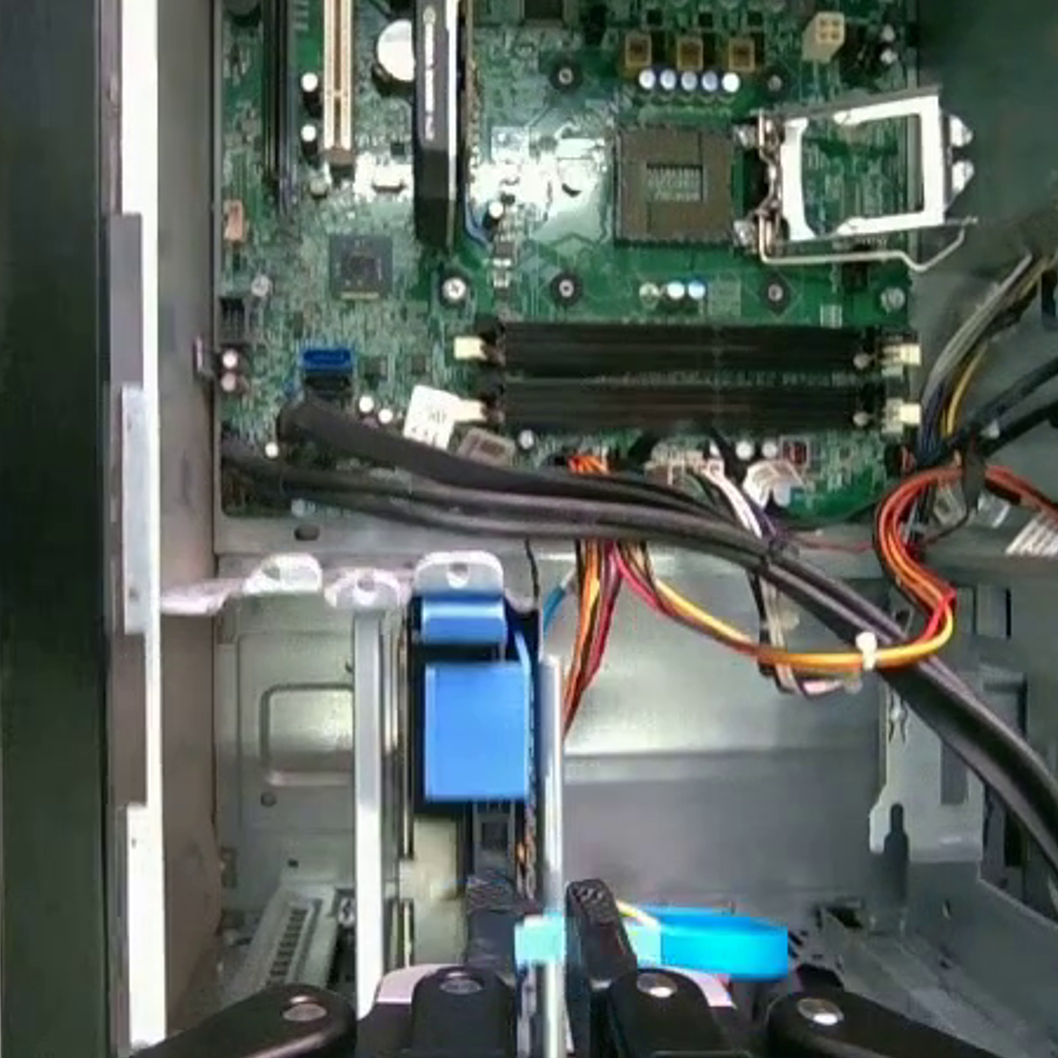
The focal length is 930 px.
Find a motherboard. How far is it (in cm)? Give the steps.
Location: (499, 182)
Edges: (221, 236), (868, 246)
Apparent size = √((868 - 221)² + (246 - 236)²) = 647 px
Physical size ≈ 22.4 cm
Depth = focal length × physical size / apparent size = 930 × 22.4 / 647 = 32.2 cm
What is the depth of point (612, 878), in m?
0.345
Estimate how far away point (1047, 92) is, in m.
0.270
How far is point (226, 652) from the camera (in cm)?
33.2
